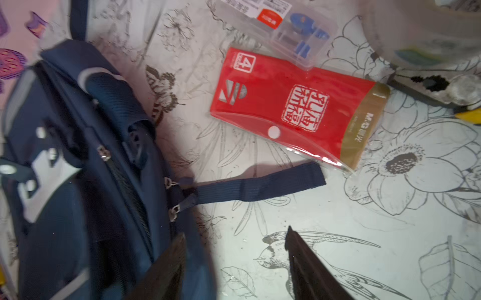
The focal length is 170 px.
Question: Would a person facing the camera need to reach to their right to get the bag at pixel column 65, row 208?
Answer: yes

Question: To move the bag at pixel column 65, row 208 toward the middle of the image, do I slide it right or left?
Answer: right

